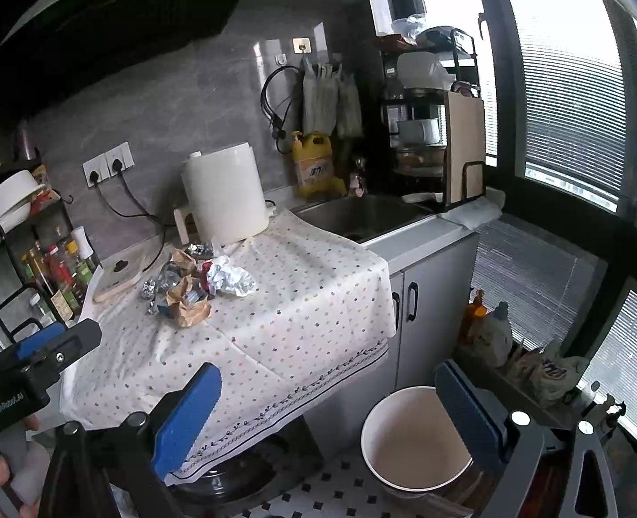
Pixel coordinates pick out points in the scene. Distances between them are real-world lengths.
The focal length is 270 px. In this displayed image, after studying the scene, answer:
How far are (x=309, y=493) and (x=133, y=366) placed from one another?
37.01 inches

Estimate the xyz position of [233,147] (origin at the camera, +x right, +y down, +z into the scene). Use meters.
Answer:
(-0.210, -0.279, 0.610)

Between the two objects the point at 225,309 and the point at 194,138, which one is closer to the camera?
the point at 225,309

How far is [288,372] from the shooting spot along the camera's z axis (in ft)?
1.601

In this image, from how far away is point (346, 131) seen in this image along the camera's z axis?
3.006ft

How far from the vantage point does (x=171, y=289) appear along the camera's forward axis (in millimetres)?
534

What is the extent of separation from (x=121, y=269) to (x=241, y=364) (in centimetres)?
55.6

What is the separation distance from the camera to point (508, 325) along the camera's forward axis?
0.743 meters

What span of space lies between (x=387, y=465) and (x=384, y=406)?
0.196 meters

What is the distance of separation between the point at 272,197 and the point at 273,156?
151 mm

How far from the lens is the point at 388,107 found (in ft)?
2.774

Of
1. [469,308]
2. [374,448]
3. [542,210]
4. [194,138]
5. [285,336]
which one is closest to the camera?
[285,336]

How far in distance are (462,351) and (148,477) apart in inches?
44.24

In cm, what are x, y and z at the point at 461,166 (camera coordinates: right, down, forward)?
(37.0, -25.2, 61.8)

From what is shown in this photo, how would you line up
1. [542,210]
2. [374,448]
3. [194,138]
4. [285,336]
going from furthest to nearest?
1. [194,138]
2. [542,210]
3. [374,448]
4. [285,336]

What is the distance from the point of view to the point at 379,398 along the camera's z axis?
0.808m

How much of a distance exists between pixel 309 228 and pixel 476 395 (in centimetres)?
66.0

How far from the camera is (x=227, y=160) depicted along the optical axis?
0.614 meters

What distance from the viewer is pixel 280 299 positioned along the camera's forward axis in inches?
18.61

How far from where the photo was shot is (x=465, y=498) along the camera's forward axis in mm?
507

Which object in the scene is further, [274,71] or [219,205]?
[274,71]

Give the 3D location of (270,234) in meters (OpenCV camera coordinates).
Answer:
(-0.128, -0.066, 0.724)

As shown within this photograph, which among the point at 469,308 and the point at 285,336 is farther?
the point at 469,308
